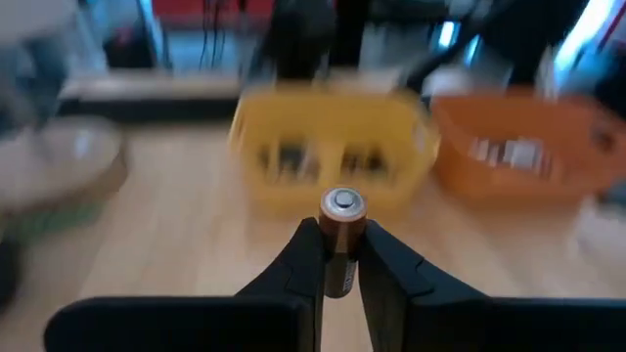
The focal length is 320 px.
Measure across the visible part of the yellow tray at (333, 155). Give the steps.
Physical span: about 19.7 cm
Opposite edges: (231, 149), (436, 151)
Apparent span = sqrt((436 - 231)^2 + (151 - 149)^2) = 205 px
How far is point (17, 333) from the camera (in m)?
0.232
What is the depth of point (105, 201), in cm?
33.2
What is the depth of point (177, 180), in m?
0.363
